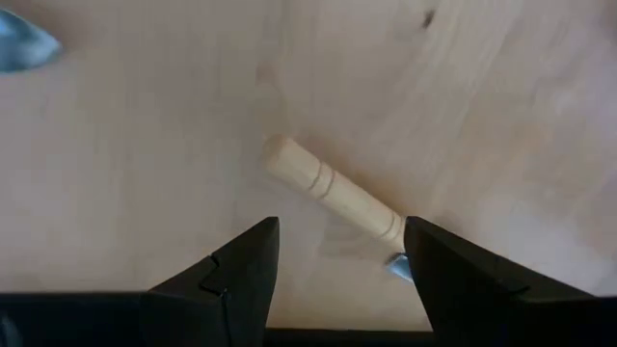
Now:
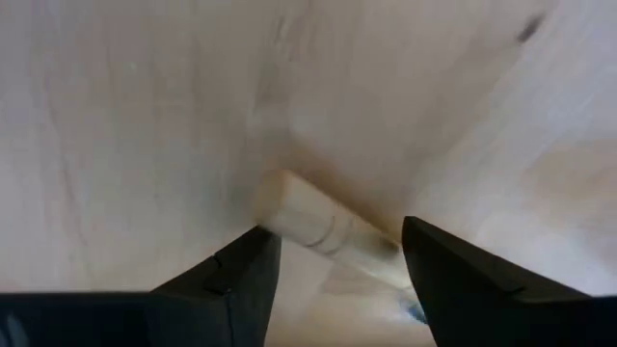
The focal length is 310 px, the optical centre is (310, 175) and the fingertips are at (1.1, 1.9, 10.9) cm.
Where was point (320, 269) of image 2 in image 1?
[317, 226]
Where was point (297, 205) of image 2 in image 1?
[292, 160]
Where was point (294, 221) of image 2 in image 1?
[291, 171]
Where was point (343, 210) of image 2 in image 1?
[327, 167]
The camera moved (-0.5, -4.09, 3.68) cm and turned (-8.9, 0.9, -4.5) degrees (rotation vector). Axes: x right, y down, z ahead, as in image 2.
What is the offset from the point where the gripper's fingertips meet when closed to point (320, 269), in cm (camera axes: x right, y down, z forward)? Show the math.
Match in image 1: (317, 226)
Lens distortion: small
Corrected for the turn = (317, 226) rotated by (8.9, -0.9, 4.5) degrees = (310, 178)
Parallax in y = 178 − 269 = -91 px
Pixels from centre = 178 − 175 = 3 px
Depth = (focal length × move down − pixels from centre × move ahead) ÷ parallax = (310 × (-4.09) − 3 × 3.68) ÷ (-91) = (-1267.9 − 11.04) ÷ (-91) = -1278.94 ÷ (-91) = 14.1 cm
Right of the camera = (x − centre x) × depth ÷ focal length = (320 − 310) × 14.1 ÷ 310 = 0.5 cm
Down from the camera = (y − centre y) × depth ÷ focal length = (269 − 175) × 14.1 ÷ 310 = 4.3 cm
From the fingertips = (right, down, depth) − fingertips = (0.5, 4.3, 14.1) − (1.1, 1.9, 10.9) = (-0.6, 2.4, 3.2) cm
Would the fingertips close on that exact spot? no
